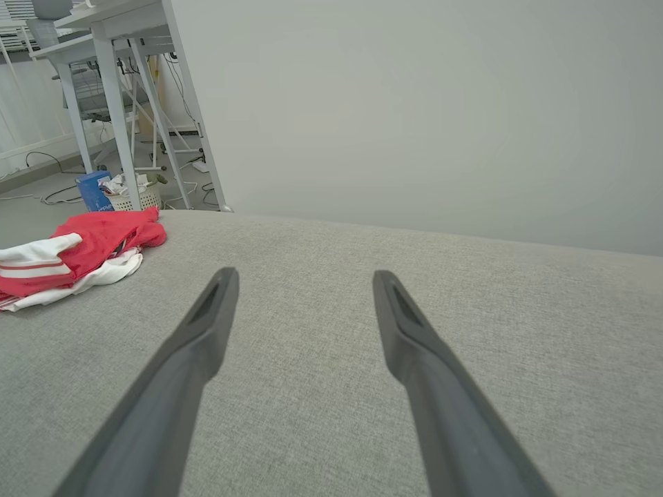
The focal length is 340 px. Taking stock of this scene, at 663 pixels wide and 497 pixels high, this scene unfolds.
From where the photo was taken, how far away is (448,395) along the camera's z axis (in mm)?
71

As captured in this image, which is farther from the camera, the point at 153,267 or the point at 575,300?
the point at 153,267

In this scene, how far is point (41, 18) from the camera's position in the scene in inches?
79.18

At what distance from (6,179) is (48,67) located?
977mm

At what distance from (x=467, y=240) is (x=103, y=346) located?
1.258 ft

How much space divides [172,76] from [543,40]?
283.9cm

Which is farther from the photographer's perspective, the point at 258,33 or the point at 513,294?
the point at 258,33

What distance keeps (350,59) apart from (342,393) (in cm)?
52.1

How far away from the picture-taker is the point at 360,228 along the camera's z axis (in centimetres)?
44.2

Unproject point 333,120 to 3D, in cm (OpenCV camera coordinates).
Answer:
(0.2, -23.3, 62.2)

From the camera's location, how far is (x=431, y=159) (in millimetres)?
580

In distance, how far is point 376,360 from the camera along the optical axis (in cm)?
24.6

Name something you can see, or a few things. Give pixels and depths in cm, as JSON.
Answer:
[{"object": "garment", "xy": [60, 265], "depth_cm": 32.5}]

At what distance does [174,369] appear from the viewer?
7.0 cm

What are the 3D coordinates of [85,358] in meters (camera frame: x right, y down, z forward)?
(-0.212, 0.096, 0.271)

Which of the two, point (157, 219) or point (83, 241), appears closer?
point (83, 241)

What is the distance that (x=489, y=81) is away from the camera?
1.615 ft

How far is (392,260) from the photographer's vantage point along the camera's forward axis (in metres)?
0.359
